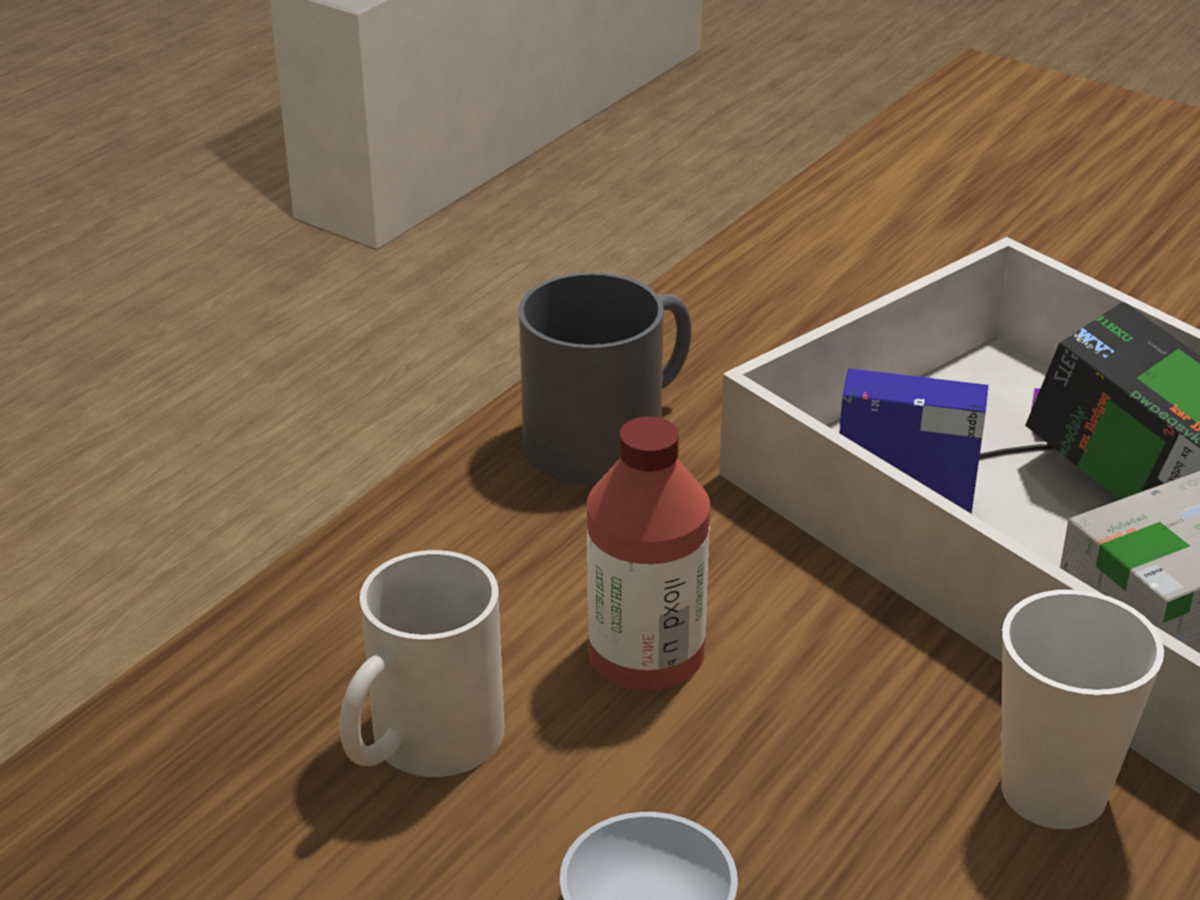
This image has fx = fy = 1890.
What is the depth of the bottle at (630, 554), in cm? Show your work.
True size: about 6.3 cm
Endpoints: (587, 554), (707, 554)
Size in the image = 707 - 587 = 120 px
Depth = focal length * true size / size in the image = 1890 * 6.3 / 120 = 99.2 cm
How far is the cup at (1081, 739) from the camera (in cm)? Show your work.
True size: about 11.7 cm
Endpoints: (1081, 826), (1083, 591)
Size in the image = sqrt((1083 - 1081)^2 + (826 - 591)^2) = 235 px
Depth = focal length * true size / size in the image = 1890 * 11.7 / 235 = 94.1 cm
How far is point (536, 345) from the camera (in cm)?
113.1
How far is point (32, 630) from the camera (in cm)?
211.6
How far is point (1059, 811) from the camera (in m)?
0.929
